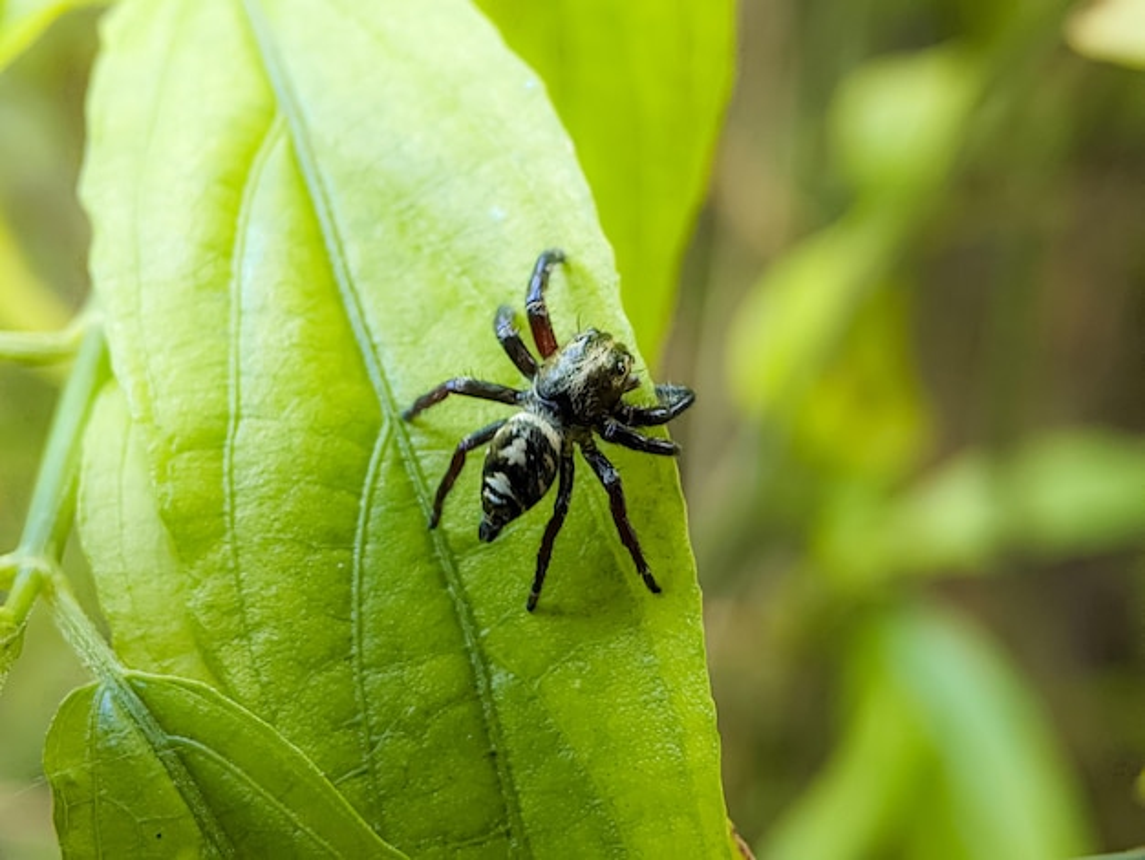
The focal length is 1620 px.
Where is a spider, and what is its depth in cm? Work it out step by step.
Location: (556, 425)
Edge pixels: (531, 608), (564, 257)
Span in the image = sqrt((564 - 531)^2 + (608 - 257)^2) = 353 px
True span: about 1.9 cm
Distance from the camera = focal length * true span / span in the image = 1620 * 1.9 / 353 = 8.7 cm
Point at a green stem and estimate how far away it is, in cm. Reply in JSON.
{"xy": [81, 632], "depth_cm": 6.1}
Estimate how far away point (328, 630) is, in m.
0.061
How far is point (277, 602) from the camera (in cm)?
6.2
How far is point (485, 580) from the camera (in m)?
0.062
